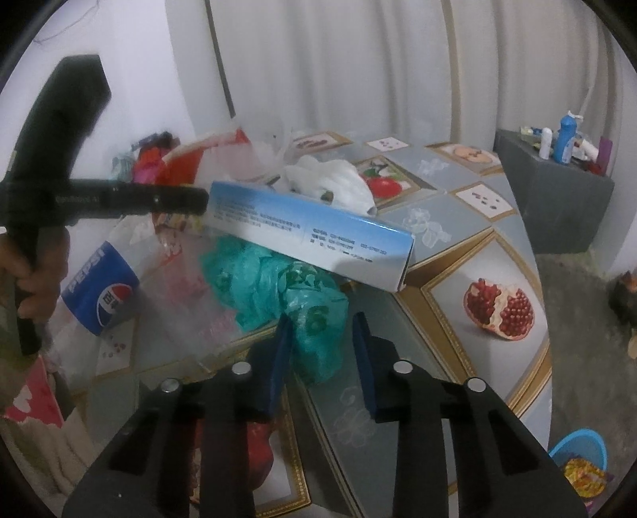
If I'm looking through this camera, how far away is the spot at pixel (461, 325)?
A: 0.16 m
B: 0.48 m
C: 0.28 m
D: 0.09 m
A
the spot at pixel (262, 353) vs the spot at pixel (511, 174), which is further away
A: the spot at pixel (262, 353)
B: the spot at pixel (511, 174)
B
How much further from the camera does the spot at pixel (443, 108) appear to be than the spot at pixel (434, 229)?
A: 0.52 m
B: 0.25 m
C: 0.12 m
A
Checking: how far is the spot at pixel (454, 219) from my camera right now?
A: 0.54 m
B: 0.25 m
B
The spot at pixel (520, 277) closer than 0.36 m to the lens?
A: No
B: Yes
B
